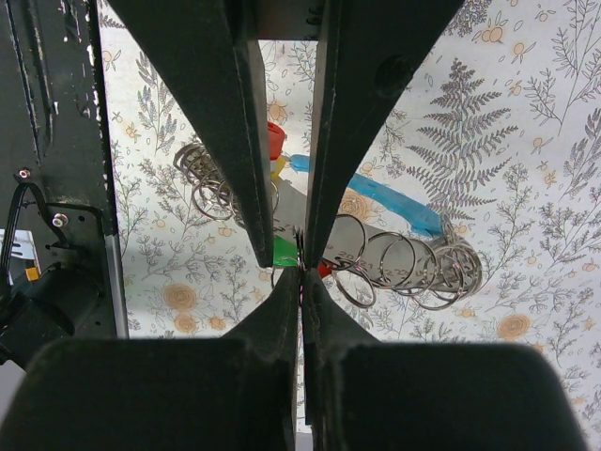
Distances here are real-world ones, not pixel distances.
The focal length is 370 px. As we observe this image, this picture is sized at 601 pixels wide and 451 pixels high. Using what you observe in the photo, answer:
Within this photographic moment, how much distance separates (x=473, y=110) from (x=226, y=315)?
343mm

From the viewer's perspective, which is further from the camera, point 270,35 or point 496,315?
point 496,315

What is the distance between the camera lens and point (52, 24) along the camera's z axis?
298mm

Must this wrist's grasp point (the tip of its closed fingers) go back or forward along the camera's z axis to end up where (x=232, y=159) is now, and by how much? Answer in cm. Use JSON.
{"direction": "back", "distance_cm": 5.7}

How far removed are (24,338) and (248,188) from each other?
29.2cm

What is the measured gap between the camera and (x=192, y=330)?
0.453 metres

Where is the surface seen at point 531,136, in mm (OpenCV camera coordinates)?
(213, -87, 340)

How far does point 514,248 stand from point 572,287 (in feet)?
0.322

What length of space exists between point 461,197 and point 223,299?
285 millimetres

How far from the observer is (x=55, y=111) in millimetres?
329

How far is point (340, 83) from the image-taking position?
0.075 meters

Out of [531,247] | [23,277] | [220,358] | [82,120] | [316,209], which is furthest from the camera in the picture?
[23,277]

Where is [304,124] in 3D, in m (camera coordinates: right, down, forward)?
(0.001, -0.096, 0.336)

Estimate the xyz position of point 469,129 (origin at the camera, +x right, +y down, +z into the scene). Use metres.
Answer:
(0.152, -0.093, 0.337)

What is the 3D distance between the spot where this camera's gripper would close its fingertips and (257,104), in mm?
80

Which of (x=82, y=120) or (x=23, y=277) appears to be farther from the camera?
(x=23, y=277)

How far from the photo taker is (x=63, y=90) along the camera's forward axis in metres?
0.321

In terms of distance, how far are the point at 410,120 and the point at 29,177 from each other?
1.207 feet

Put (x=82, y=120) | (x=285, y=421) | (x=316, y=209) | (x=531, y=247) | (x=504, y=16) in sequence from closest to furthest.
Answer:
(x=285, y=421) < (x=316, y=209) < (x=504, y=16) < (x=82, y=120) < (x=531, y=247)

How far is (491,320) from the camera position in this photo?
0.445m

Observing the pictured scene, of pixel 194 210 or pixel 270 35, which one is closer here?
pixel 270 35

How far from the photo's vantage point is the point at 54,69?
1.028 ft

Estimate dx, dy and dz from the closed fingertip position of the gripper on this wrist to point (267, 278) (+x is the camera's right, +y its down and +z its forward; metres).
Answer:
(-0.041, 0.037, 0.268)

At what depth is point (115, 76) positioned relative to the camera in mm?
316

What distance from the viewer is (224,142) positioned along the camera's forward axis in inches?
3.47

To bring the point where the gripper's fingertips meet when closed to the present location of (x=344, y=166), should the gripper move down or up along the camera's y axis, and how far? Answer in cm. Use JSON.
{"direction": "up", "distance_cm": 3.5}

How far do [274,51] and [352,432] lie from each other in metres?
0.325
